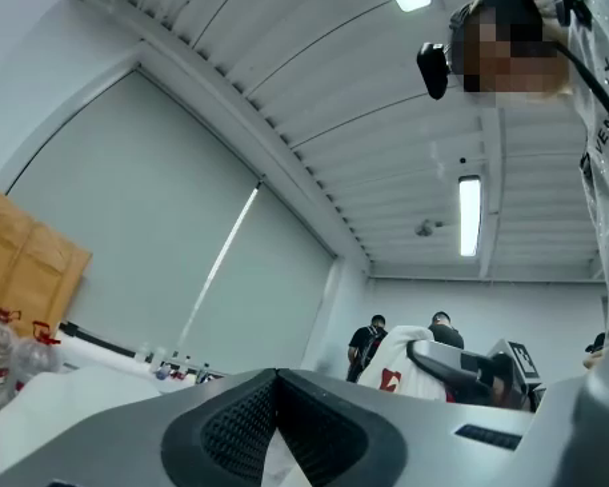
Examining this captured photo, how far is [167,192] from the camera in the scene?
60.73 inches

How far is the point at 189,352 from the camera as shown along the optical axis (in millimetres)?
1499

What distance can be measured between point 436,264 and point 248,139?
3.665m

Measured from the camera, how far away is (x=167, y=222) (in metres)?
1.520

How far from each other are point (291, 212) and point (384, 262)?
7.476ft

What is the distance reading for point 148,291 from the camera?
132.0 cm

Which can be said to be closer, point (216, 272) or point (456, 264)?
point (216, 272)

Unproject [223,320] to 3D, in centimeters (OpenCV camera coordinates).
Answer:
(-81.8, 77.8, 182.5)

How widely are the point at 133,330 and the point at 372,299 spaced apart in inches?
153.82

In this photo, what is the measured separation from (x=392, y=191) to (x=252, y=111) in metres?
1.893

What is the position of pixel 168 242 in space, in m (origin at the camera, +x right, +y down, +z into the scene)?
(-1.166, -0.040, 1.510)

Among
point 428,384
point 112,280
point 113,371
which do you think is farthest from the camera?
point 112,280

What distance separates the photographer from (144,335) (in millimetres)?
1224

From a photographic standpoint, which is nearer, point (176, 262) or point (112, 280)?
point (112, 280)

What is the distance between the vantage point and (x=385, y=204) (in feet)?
8.983

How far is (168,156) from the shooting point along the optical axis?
157.0 centimetres

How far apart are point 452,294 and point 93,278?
15.871 feet

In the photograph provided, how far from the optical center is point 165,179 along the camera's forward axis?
5.045ft

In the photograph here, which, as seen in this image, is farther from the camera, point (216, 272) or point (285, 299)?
point (285, 299)

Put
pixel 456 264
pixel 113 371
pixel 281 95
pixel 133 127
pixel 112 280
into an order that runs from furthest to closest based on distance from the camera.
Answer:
pixel 456 264, pixel 281 95, pixel 133 127, pixel 112 280, pixel 113 371

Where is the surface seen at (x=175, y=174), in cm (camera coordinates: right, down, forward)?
(-116.4, -67.9, 161.3)

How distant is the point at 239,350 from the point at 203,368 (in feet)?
1.850

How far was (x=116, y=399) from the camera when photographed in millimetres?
501
